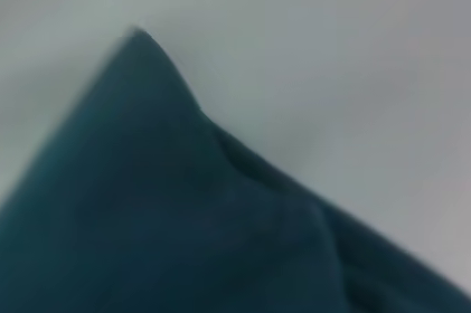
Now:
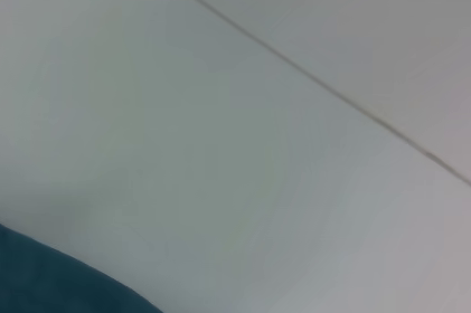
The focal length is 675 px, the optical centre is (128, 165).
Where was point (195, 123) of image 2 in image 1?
[460, 38]
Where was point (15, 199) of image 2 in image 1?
[252, 109]
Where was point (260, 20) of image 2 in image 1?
out of view
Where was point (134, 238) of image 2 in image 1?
[385, 162]
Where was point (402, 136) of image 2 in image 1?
out of view
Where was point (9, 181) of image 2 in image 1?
[247, 89]
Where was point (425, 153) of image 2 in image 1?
out of view
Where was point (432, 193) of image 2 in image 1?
out of view
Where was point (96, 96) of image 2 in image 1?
[344, 2]
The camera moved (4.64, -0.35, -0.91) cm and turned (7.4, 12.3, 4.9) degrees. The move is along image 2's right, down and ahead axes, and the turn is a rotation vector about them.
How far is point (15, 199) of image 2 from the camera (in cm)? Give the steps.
Match in image 1: (252, 109)
Lens distortion: small
Corrected for the turn = (252, 109) rotated by (-7.4, -12.3, -4.9) degrees = (104, 193)
Parallax in x = 104 - 15 = 89 px
Pixels from centre = 104 - 128 = -24 px
Depth = (focal length * move right - pixels from centre * move ahead) / parallax = (675 * 4.64 - (-24) * (-0.91)) / 89 = (3132 - 21.84) / 89 = 3110.16 / 89 = 34.9 cm
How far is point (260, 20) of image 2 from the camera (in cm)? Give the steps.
Match in image 1: out of view, so can't triangulate
Depth ~ 43.8 cm
